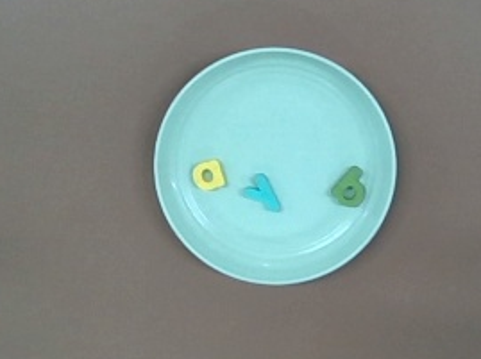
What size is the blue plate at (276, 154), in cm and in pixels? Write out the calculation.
Actual size ≈ 19.8 cm
Opposite edges: (154, 166), (396, 166)
Size in pixels = 396 - 154 = 242 px
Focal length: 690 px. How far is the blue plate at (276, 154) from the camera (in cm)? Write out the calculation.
Depth = focal length × actual size / size in pixels = 690 × 19.8 / 242 = 56.5 cm
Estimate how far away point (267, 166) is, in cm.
58.7
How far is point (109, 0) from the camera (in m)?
0.57
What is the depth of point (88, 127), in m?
0.59
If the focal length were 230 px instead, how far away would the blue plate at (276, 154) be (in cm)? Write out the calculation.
Depth = focal length × actual size / size in pixels = 230 × 19.8 / 242 = 18.8 cm
